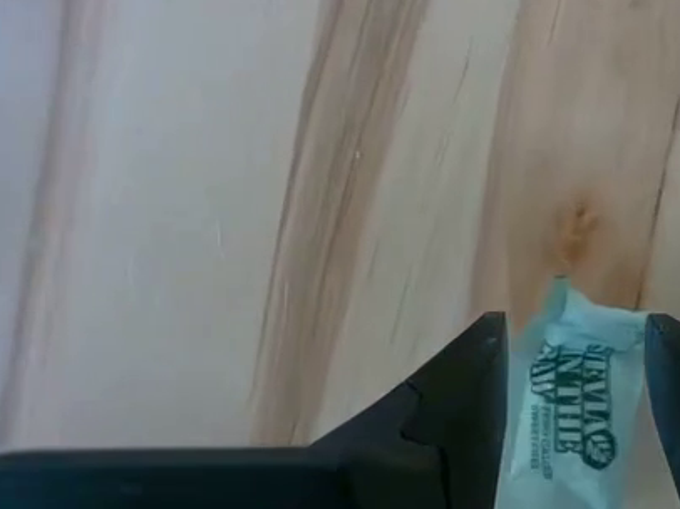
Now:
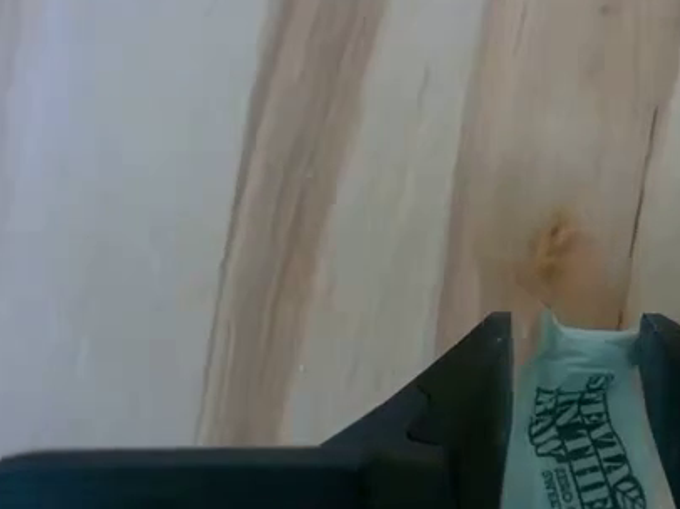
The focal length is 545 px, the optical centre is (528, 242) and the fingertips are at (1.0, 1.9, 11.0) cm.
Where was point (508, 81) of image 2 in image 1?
[541, 70]
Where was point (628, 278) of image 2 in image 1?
[648, 258]
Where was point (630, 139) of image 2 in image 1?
[654, 128]
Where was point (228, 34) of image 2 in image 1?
[285, 26]
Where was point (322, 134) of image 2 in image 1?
[369, 117]
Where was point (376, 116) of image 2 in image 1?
[418, 101]
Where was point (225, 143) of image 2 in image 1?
[281, 125]
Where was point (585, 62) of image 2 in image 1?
[613, 54]
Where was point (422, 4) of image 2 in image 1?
out of view
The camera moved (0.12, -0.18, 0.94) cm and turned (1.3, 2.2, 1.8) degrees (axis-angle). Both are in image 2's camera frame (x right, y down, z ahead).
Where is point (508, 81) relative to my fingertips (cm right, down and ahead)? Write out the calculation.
Match in image 1: (541, 70)
Lens distortion: small
Without the rotation = (541, 70) rotated by (-1.3, -2.2, -1.8) degrees = (515, 84)
Disparity in x = 515 - 508 = 7 px, too small to triangulate
Estimated depth ≈ 11.3 cm
Right of the camera = (x - centre x) · depth / focal length = (508 - 528) · 11.3 / 545 = -0.4 cm
Down from the camera = (y - centre y) · depth / focal length = (81 - 242) · 11.3 / 545 = -3.3 cm
Offset = (right, down, depth) - fingertips = (-0.4, -3.3, 11.3) - (1.0, 1.9, 11.0) = (-1.4, -5.2, 0.3) cm
Would closing now pinch that exact spot? no
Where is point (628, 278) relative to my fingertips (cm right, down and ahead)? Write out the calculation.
Match in image 1: (648, 258)
Lens distortion: small
Without the rotation = (648, 258) rotated by (-1.3, -2.2, -1.8) degrees = (627, 267)
Disparity in y = 267 - 278 = -11 px
Pixels from centre = 267 - 242 = 25 px
Depth = (focal length · move down - pixels from centre · move ahead) / disparity = (545 · (-0.18) - 25 · 0.94) / (-11) = (-98.1 - 23.5) / (-11) = -121.6 / (-11) = 11.1 cm
Right of the camera = (x - centre x) · depth / focal length = (628 - 528) · 11.1 / 545 = 2.0 cm
Down from the camera = (y - centre y) · depth / focal length = (278 - 242) · 11.1 / 545 = 0.7 cm
Offset = (right, down, depth) - fingertips = (2.0, 0.7, 11.1) - (1.0, 1.9, 11.0) = (1.0, -1.2, 0.1) cm
Would closing now pinch that exact spot? maybe
